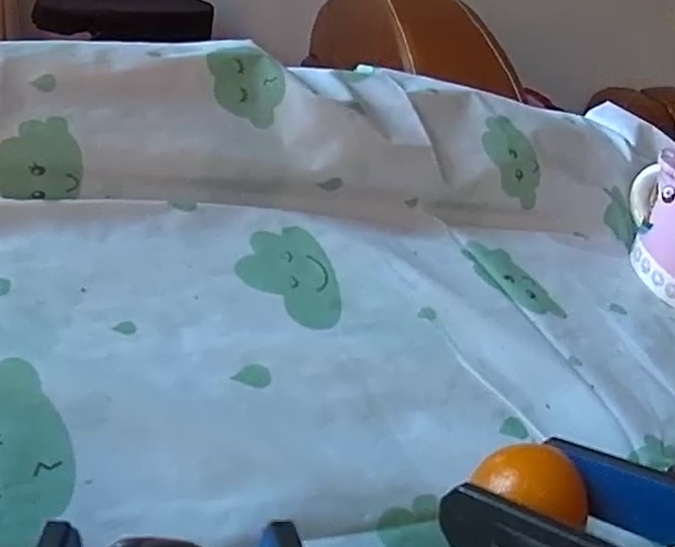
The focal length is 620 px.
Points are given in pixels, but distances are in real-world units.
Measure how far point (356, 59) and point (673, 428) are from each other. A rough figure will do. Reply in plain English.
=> Somewhere around 1471 millimetres.
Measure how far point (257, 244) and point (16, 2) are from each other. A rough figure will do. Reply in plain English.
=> Somewhere around 2289 millimetres.
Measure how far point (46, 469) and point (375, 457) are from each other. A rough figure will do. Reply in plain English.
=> Somewhere around 101 millimetres.
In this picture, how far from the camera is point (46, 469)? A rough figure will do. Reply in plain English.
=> Depth: 149 millimetres.
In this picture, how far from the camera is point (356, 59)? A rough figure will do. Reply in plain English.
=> That's 1581 millimetres.
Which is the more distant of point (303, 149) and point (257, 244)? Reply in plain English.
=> Point (303, 149), I'd say.
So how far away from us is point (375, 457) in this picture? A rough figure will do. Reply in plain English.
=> Its depth is about 191 millimetres.
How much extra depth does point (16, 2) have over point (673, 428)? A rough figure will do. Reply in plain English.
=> 1723 millimetres behind.
